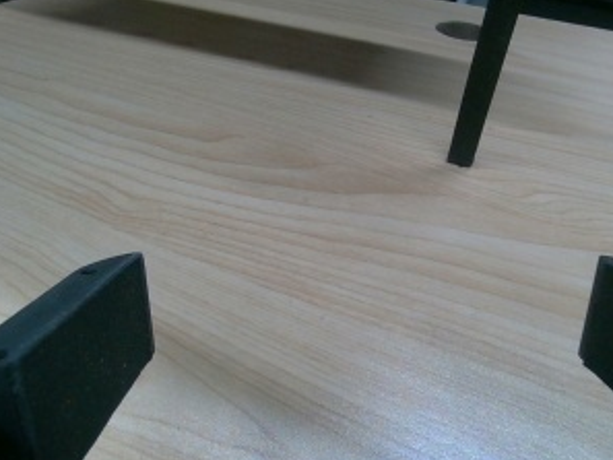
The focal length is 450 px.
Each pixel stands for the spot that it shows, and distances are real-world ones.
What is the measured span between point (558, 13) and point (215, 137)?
1.11 meters

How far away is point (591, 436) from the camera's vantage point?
0.17 m

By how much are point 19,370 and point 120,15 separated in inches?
20.66

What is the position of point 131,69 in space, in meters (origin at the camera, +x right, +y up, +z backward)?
(-0.151, 0.139, -0.395)

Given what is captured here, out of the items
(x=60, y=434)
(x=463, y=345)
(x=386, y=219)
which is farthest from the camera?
(x=386, y=219)

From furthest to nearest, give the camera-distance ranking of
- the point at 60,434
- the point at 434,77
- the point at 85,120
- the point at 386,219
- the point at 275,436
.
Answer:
1. the point at 434,77
2. the point at 85,120
3. the point at 386,219
4. the point at 275,436
5. the point at 60,434

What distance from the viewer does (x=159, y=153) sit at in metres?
0.30

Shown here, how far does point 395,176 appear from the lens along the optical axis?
29.5 cm

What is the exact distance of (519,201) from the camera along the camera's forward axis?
281mm

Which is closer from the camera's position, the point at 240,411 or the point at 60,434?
the point at 60,434

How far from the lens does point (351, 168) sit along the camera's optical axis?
0.981ft

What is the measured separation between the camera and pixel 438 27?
52.6cm

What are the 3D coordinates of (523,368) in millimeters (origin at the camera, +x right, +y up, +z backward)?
(95, -61, -192)

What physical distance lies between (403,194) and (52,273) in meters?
0.20

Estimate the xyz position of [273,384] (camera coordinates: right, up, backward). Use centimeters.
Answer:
(-1.3, -6.3, -18.2)

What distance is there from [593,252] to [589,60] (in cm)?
33.4

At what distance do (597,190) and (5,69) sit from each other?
1.530 ft

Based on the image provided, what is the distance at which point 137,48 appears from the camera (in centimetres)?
42.8

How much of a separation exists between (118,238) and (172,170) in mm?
65

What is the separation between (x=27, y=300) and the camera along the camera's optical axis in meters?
0.21

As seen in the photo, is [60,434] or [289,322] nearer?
[60,434]

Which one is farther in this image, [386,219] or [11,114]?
[11,114]

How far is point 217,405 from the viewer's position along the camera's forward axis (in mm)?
175
